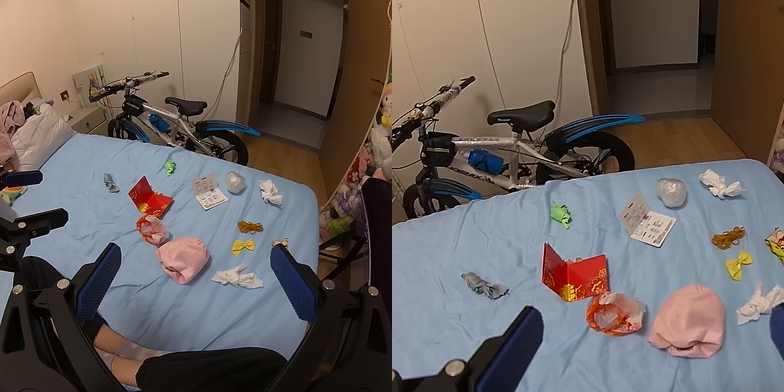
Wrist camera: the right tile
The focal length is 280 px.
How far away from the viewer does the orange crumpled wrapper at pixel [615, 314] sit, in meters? 0.429 m
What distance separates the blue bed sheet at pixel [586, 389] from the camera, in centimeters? 37.5 cm
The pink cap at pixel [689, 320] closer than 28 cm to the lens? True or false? False
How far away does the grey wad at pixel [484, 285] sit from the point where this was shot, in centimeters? 55.9 cm
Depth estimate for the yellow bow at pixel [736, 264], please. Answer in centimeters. 47.5 cm
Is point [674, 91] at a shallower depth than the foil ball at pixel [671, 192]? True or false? False
